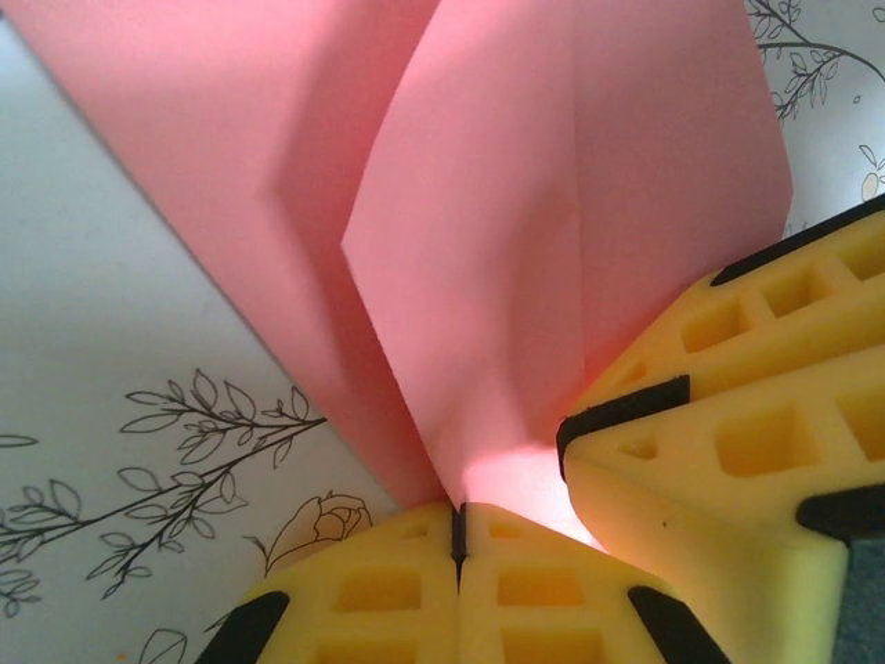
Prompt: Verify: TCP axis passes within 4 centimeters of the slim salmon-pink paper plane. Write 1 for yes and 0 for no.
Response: 0

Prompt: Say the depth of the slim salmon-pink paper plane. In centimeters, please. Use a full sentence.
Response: Measured from the camera, the slim salmon-pink paper plane is 7.9 centimeters away.

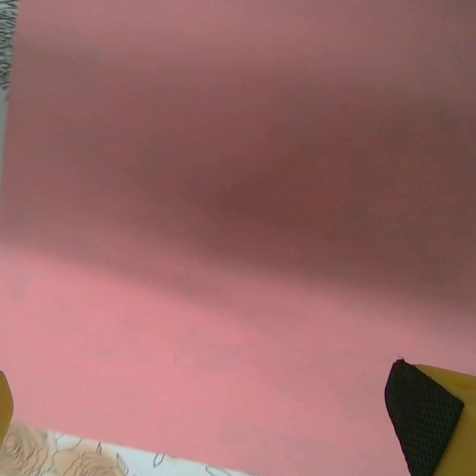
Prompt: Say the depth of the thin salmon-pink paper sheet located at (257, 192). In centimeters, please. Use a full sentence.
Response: Measured from the camera, the thin salmon-pink paper sheet is 14.7 centimeters away.

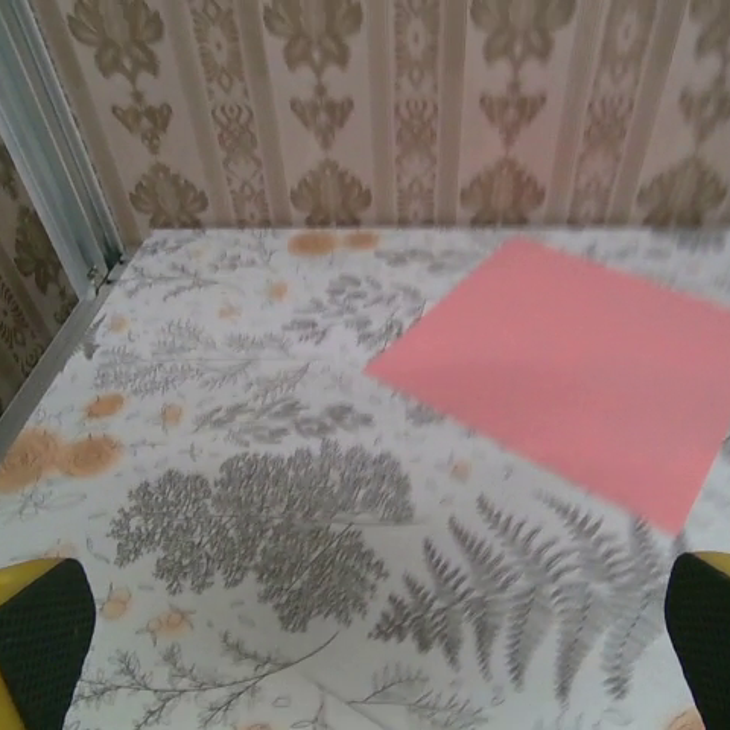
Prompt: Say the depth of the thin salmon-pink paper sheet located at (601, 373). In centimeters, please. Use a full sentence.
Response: Measured from the camera, the thin salmon-pink paper sheet is 36.6 centimeters away.

